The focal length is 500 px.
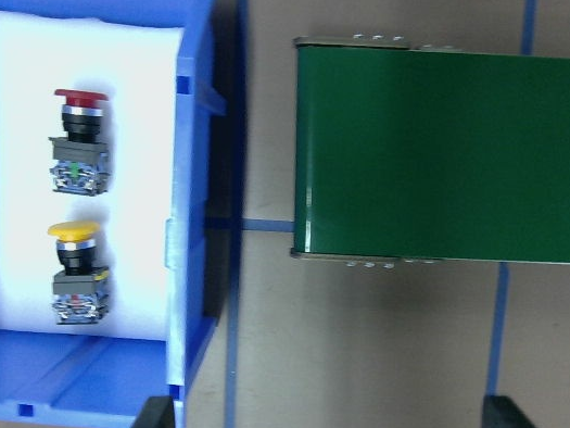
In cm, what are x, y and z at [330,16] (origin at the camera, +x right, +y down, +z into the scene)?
(3.8, -16.5, 42.4)

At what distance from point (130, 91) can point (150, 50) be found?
0.036 meters

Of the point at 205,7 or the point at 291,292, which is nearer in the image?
the point at 205,7

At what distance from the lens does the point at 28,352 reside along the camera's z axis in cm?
39.3

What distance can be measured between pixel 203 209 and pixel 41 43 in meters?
0.181

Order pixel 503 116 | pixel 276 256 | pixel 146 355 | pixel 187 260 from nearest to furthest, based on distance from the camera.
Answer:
1. pixel 187 260
2. pixel 503 116
3. pixel 146 355
4. pixel 276 256

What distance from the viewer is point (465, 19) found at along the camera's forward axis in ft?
1.385

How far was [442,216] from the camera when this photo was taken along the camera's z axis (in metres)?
0.371

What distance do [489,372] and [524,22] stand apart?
30.8 cm

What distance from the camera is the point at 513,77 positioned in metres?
0.359

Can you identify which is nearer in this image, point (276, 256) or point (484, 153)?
point (484, 153)

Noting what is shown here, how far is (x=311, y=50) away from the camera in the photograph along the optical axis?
1.178ft

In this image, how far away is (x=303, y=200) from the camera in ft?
1.221

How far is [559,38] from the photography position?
423 mm

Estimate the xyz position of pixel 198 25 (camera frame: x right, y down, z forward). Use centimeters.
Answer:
(-5.4, -11.6, 31.5)

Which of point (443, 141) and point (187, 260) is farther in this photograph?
point (443, 141)

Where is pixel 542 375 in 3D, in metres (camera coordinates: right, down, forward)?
(0.237, 0.149, 0.456)

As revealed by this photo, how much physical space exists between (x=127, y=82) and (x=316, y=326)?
0.262 metres

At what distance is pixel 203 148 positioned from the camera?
400mm

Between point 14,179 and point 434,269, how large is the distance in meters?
0.364

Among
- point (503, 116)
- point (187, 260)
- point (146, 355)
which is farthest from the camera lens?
point (146, 355)

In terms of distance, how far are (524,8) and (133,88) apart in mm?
330

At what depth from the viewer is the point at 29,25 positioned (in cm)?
40.2
